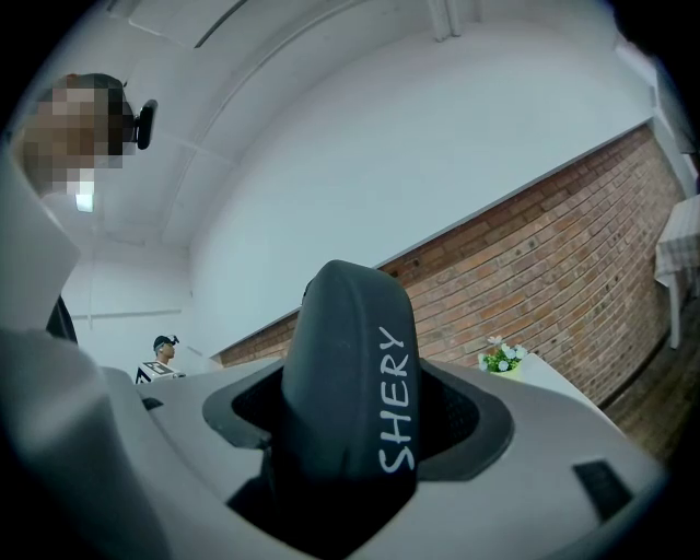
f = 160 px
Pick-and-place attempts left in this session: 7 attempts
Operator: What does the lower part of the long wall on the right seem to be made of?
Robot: Reddish-brown brick
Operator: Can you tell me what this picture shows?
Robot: It is a fisheye view past a dark gripper part marked with white lettering, showing a room with a white and brick wall, a small flowering plant, a cloth-covered table and two people wearing caps.
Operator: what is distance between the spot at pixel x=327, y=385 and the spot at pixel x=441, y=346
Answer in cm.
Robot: Roughly 82.0 cm.
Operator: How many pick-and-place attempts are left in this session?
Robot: There are 7 attempts left in this session.
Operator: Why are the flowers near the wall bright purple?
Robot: The flowers are actually white, with green leaves around them.
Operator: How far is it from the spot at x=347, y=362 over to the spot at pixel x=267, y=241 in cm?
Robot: Roughly 115.1 cm.
